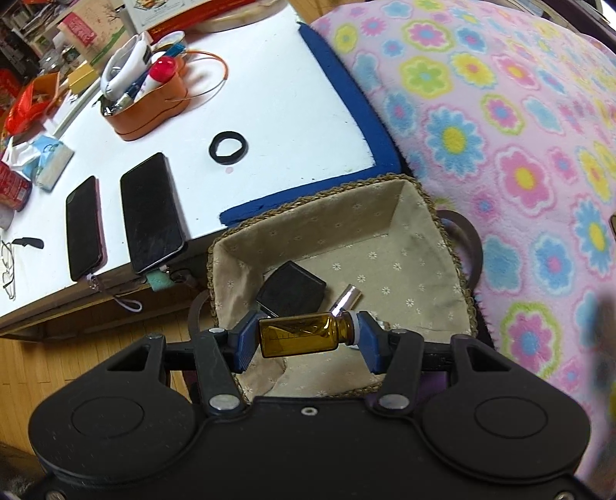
* **the spot at pixel (x=420, y=250) or the spot at pixel (x=209, y=22) in front:** spot at pixel (x=420, y=250)
* **sensor-to-spot at pixel (x=426, y=95) distance (cm):** 26.9
* **camera range to the spot at pixel (x=364, y=114) (cm):** 34.0
* **farther from camera (the spot at pixel (x=365, y=269) vs the spot at pixel (x=549, y=351)):** spot at pixel (x=365, y=269)
* **the spot at pixel (x=84, y=257) observed depth (cm):** 30.4
* **line length the spot at pixel (x=365, y=269) to the spot at pixel (x=364, y=114) (cm):** 20.1
